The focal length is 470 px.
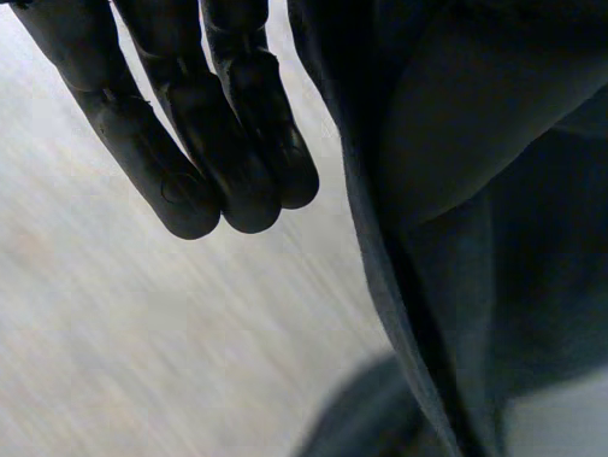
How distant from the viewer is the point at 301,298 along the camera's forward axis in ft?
1.851

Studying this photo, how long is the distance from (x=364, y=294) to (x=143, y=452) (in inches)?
12.07

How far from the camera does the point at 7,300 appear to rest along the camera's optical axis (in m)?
0.483

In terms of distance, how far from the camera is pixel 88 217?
51.0 centimetres

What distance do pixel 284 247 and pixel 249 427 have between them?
0.688ft

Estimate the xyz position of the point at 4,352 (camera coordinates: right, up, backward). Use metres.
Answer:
(-0.308, -0.127, -0.478)

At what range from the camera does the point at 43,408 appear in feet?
1.580

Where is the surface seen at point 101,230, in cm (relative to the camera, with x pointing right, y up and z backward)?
(-22.0, -0.3, -51.2)

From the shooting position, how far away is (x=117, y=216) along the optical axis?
0.518 metres

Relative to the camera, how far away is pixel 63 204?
50.5 cm

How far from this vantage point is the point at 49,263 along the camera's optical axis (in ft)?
1.628

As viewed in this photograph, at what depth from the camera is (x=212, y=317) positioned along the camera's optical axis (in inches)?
21.01

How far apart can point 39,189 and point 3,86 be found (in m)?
0.117

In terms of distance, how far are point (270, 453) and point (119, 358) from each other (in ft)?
0.661
